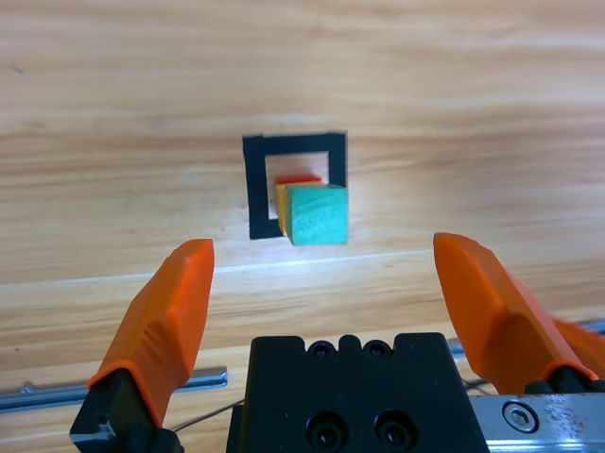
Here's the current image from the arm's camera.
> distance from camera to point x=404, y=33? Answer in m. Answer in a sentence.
Point x=404, y=33 sits 0.359 metres from the camera.
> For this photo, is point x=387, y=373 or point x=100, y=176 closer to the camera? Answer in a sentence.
Between point x=387, y=373 and point x=100, y=176, the one more in the foreground is point x=387, y=373.
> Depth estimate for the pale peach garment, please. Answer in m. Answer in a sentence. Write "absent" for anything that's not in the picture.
absent
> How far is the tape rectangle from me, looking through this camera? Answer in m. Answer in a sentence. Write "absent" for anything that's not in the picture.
Judging by eye, the tape rectangle is 0.371 metres from the camera.
